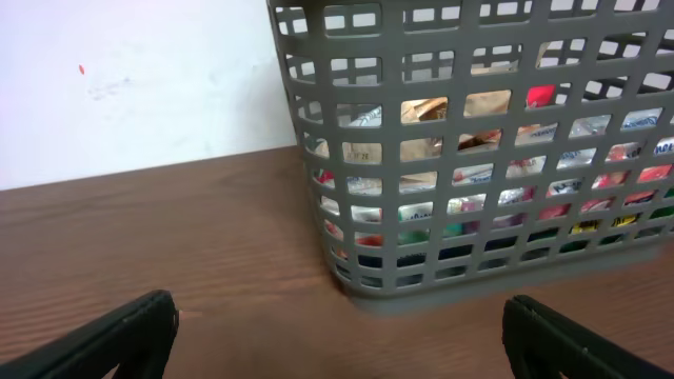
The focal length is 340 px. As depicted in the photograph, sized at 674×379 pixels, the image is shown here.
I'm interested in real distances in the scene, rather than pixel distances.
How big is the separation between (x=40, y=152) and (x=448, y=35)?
64.3cm

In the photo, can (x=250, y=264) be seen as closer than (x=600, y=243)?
No

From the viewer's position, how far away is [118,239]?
1.344 feet

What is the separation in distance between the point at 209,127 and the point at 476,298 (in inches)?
19.04

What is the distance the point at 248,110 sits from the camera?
58.0cm

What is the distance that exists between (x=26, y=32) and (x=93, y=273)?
0.358 metres

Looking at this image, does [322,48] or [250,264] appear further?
[250,264]

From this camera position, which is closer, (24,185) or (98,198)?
(98,198)

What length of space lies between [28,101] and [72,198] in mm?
155

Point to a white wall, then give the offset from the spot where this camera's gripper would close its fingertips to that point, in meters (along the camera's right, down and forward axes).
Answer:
(138, 85), offset (-0.308, -0.194, 0.428)

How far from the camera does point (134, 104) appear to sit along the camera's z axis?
1.752ft

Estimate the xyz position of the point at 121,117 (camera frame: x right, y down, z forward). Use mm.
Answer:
(-345, -115, 539)

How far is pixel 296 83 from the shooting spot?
186 mm

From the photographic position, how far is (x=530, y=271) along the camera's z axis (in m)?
0.304

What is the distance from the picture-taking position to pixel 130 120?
1.782ft

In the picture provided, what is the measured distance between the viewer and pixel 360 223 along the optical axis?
22.6 centimetres

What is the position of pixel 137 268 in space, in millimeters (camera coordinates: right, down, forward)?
(-215, 85, 364)

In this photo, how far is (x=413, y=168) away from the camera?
7.82 inches
